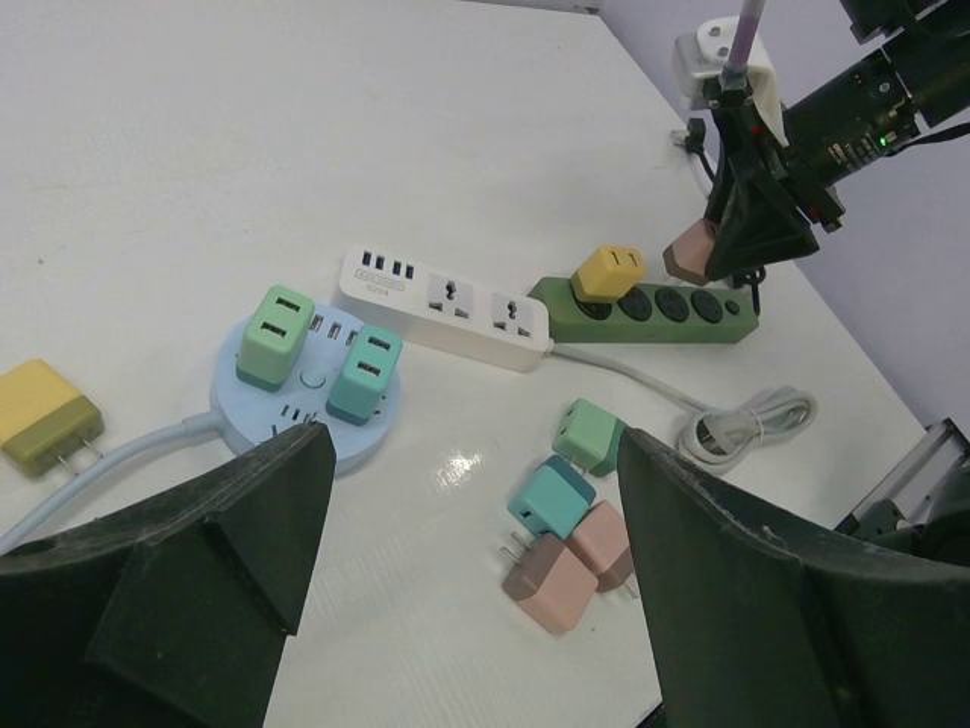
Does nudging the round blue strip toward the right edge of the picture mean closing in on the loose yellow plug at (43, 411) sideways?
no
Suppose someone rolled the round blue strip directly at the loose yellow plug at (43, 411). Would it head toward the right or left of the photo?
left
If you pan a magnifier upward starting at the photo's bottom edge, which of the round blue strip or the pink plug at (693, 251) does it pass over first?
the round blue strip
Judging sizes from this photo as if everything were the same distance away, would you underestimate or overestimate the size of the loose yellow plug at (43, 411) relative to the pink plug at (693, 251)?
overestimate
